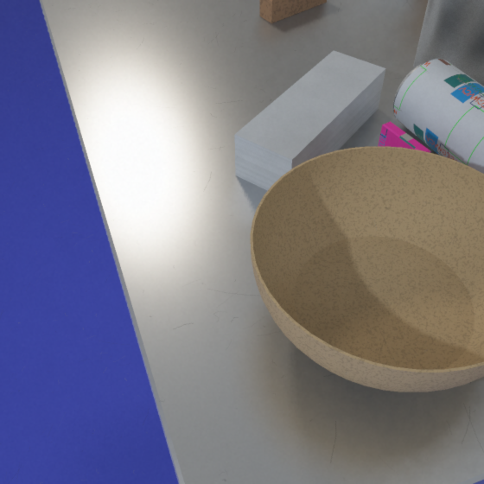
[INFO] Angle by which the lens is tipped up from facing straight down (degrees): 42
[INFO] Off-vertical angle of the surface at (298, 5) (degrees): 0
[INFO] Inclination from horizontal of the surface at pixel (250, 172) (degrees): 90
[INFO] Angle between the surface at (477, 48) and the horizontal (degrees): 90
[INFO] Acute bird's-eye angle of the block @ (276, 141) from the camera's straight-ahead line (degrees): 36
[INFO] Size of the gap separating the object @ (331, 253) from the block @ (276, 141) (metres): 0.030
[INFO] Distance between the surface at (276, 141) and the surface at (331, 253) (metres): 0.085
